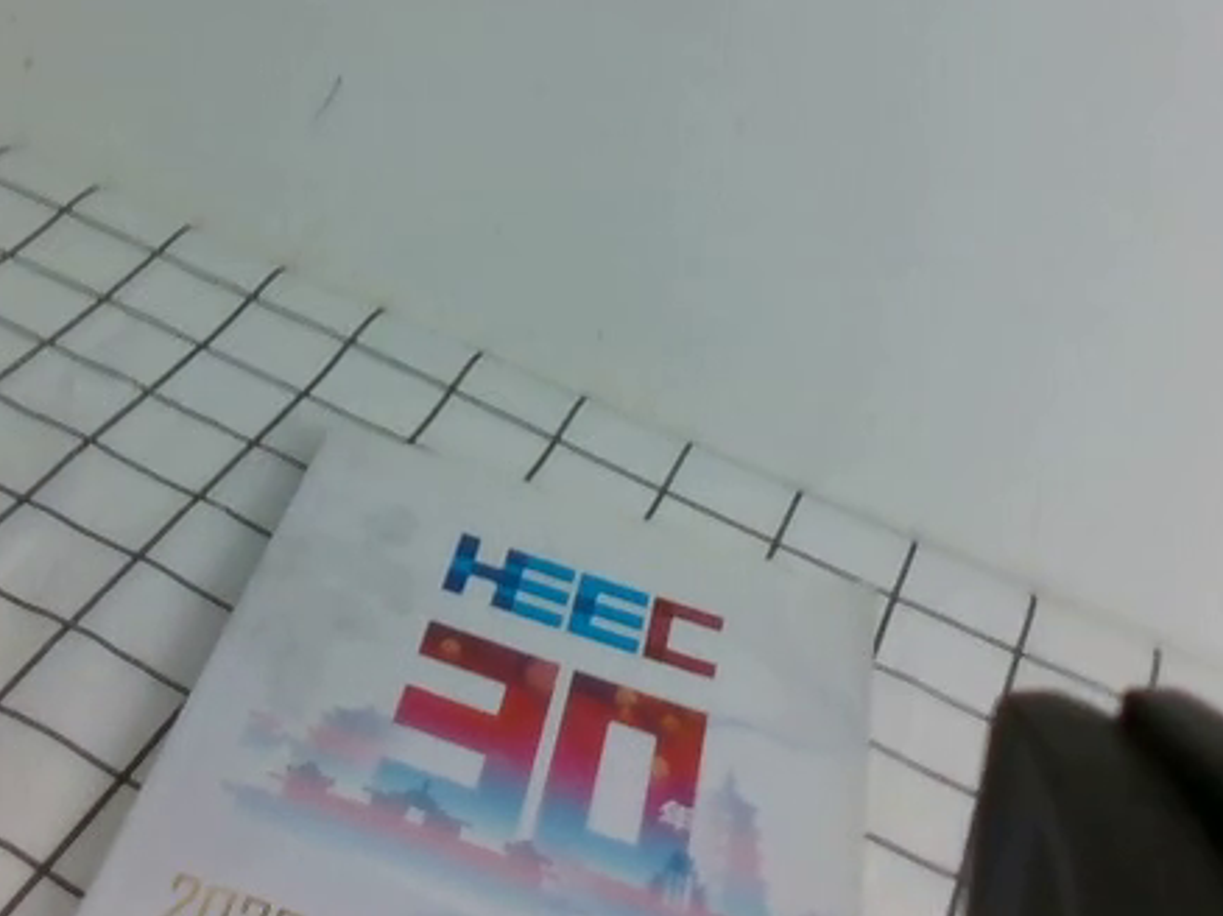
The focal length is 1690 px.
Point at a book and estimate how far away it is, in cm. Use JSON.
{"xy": [503, 741], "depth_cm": 54.2}
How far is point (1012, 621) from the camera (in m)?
0.662
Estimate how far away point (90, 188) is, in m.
0.769
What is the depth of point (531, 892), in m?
0.497
